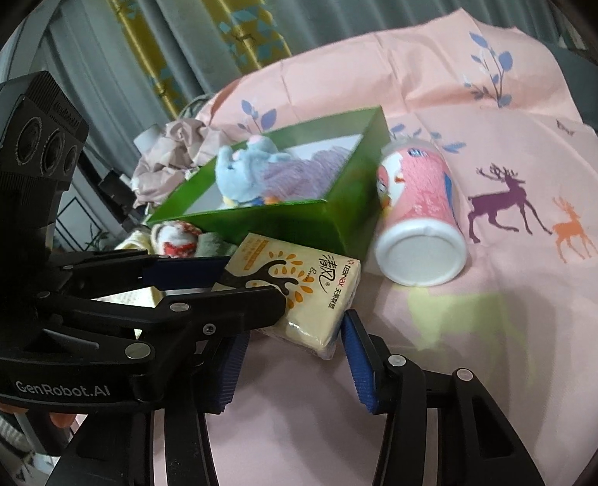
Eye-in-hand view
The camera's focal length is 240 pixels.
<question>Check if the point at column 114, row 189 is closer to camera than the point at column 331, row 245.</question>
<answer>No.</answer>
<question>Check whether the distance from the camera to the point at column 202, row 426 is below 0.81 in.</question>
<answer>No.</answer>
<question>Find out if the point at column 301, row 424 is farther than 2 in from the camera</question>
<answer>Yes.</answer>
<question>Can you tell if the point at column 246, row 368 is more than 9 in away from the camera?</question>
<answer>No.</answer>
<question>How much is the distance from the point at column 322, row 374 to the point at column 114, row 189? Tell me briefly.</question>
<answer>roughly 57.1 in</answer>
